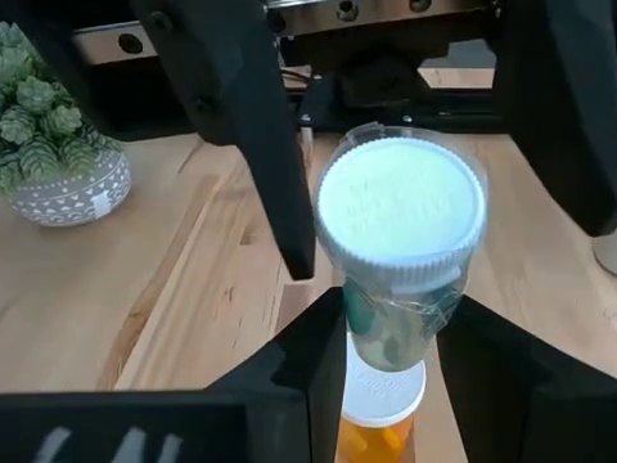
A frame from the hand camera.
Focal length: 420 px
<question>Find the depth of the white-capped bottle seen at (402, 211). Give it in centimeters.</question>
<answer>Looks like 7.6 centimeters.</answer>
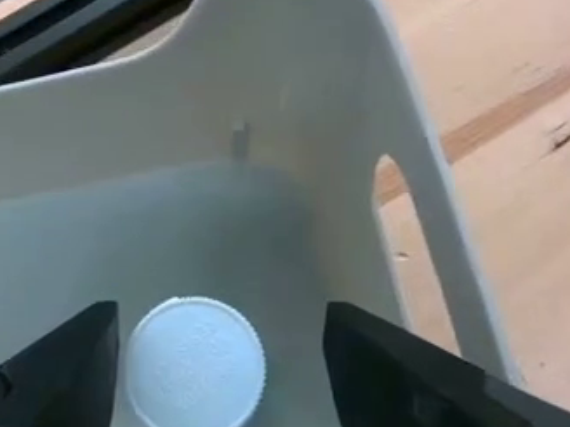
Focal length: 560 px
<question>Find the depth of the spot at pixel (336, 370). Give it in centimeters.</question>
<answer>Looks like 10.3 centimeters.</answer>
